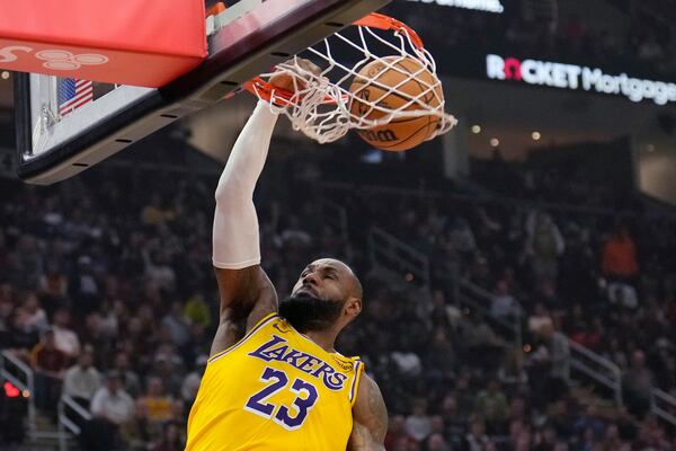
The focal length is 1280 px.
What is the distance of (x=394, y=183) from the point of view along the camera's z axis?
56.5ft

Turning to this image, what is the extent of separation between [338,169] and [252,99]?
1.59 m

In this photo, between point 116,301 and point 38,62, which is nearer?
point 38,62

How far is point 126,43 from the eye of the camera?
348 centimetres

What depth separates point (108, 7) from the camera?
138 inches

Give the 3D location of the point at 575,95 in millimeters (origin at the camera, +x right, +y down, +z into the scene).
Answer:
(3470, -1904, 18703)

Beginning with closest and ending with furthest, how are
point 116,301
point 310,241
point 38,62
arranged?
1. point 38,62
2. point 116,301
3. point 310,241

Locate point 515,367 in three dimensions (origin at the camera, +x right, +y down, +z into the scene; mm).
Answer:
(1987, 1583, 14312)

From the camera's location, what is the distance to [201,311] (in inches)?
499

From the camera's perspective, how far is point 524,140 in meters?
19.8

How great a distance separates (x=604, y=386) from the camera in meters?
15.0

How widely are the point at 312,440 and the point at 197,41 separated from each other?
4.64 feet

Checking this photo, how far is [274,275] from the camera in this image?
46.1 feet

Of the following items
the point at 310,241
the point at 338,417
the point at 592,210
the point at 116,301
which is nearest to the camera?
the point at 338,417

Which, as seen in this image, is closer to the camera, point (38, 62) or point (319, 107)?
point (38, 62)

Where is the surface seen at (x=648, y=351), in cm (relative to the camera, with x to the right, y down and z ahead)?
(377, 153, 1553)

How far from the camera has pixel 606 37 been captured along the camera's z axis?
17.4 metres

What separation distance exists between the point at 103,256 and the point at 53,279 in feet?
3.44

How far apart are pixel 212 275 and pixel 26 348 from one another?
307cm

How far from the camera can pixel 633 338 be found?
15570mm

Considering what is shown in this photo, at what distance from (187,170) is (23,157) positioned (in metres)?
11.6

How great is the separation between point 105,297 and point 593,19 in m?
9.00

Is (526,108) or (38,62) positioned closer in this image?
(38,62)
